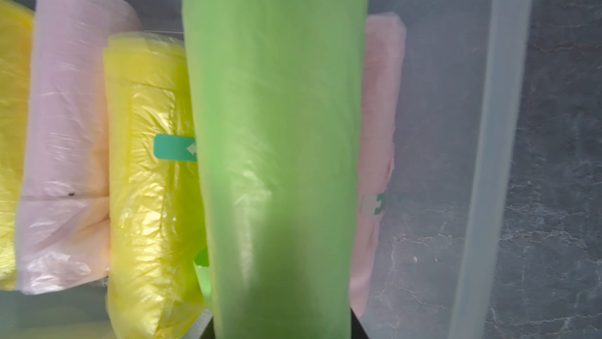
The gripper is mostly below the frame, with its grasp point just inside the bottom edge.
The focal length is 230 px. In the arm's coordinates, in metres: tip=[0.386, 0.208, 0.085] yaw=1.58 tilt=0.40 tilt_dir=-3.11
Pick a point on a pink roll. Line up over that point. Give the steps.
Pink roll: pixel (62, 228)
Where the gripper would land: (284, 250)
Gap right in the picture: about -0.105 m
Gap up in the picture: about 0.029 m
Picture right, in the arm's axes = (cos(yaw), sin(yaw)) = (cos(1.58), sin(1.58)) = (-0.009, 1.000)
Picture up, in the arm's axes = (-sin(yaw), cos(yaw)) = (-1.000, -0.009)
Move = gap right * picture right + gap up * picture up = -0.105 * (-0.009, 1.000) + 0.029 * (-1.000, -0.009) = (-0.028, -0.105) m
New position = tip + move = (0.386, 0.208) + (-0.028, -0.105) = (0.358, 0.103) m
Length of the move = sqrt((-0.028)^2 + (-0.105)^2) = 0.109 m
Lined up already (within 0.02 m)? 0.109 >= 0.02, so no
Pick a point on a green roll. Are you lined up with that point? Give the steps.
Green roll: pixel (274, 38)
Where the gripper would land: (284, 250)
Gap right in the picture: about -0.002 m
Gap up in the picture: about 0.084 m
Picture right, in the arm's axes = (cos(yaw), sin(yaw)) = (cos(1.58), sin(1.58)) = (-0.009, 1.000)
Picture up, in the arm's axes = (-sin(yaw), cos(yaw)) = (-1.000, -0.009)
Move = gap right * picture right + gap up * picture up = -0.002 * (-0.009, 1.000) + 0.084 * (-1.000, -0.009) = (-0.084, -0.003) m
New position = tip + move = (0.386, 0.208) + (-0.084, -0.003) = (0.302, 0.205) m
Length of the move = sqrt((-0.084)^2 + (-0.003)^2) = 0.084 m
Lined up (within 0.02 m)? 0.084 >= 0.02, so no
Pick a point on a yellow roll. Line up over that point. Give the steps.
Yellow roll: pixel (158, 228)
Where the gripper would land: (284, 250)
Gap right in the picture: about -0.059 m
Gap up in the picture: about 0.030 m
Picture right, in the arm's axes = (cos(yaw), sin(yaw)) = (cos(1.58), sin(1.58)) = (-0.009, 1.000)
Picture up, in the arm's axes = (-sin(yaw), cos(yaw)) = (-1.000, -0.009)
Move = gap right * picture right + gap up * picture up = -0.059 * (-0.009, 1.000) + 0.030 * (-1.000, -0.009) = (-0.029, -0.059) m
New position = tip + move = (0.386, 0.208) + (-0.029, -0.059) = (0.357, 0.149) m
Length of the move = sqrt((-0.029)^2 + (-0.059)^2) = 0.066 m
Lined up already (within 0.02 m)? 0.066 >= 0.02, so no
